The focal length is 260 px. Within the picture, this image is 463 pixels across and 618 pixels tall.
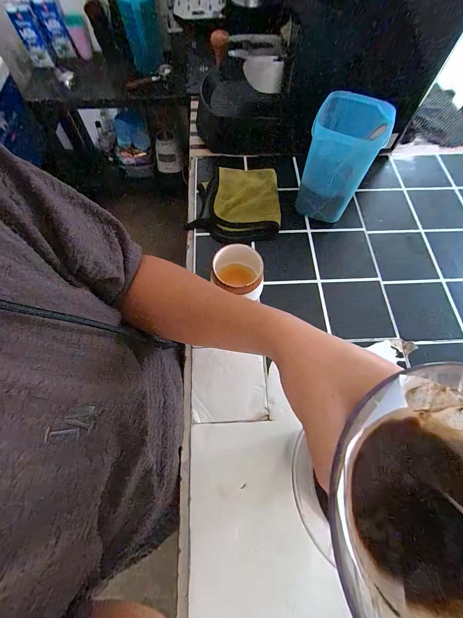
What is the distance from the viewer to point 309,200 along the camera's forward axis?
1.493 feet

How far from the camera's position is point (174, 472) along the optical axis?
0.965ft

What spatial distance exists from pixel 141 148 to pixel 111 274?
1628 millimetres

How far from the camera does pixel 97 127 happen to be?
4.777 ft

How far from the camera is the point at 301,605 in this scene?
268mm

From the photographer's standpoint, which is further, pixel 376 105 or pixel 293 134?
pixel 293 134

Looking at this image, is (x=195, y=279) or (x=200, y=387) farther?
(x=200, y=387)

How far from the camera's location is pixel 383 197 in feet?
1.648

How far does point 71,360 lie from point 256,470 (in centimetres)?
24.5

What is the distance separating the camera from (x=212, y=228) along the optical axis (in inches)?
17.63

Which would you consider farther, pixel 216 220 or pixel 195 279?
pixel 216 220

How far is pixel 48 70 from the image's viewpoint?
1234 mm

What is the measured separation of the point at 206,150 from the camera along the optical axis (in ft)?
1.762

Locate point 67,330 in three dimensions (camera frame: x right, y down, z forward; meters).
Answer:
(-0.126, 0.016, 0.200)

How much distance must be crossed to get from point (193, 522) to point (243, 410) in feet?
0.428

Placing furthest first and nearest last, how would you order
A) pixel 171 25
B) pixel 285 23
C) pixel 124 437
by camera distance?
pixel 171 25 > pixel 285 23 > pixel 124 437

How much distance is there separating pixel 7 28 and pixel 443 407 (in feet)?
6.516

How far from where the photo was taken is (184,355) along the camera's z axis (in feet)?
1.204

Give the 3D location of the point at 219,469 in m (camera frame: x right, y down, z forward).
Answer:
(-0.015, 0.193, 0.314)

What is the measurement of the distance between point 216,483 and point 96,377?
0.648 feet

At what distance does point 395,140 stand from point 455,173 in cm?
18.0

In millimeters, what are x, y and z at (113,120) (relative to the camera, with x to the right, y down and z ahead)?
(-646, -1024, 1417)

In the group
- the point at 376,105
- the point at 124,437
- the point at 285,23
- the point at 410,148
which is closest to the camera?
the point at 124,437
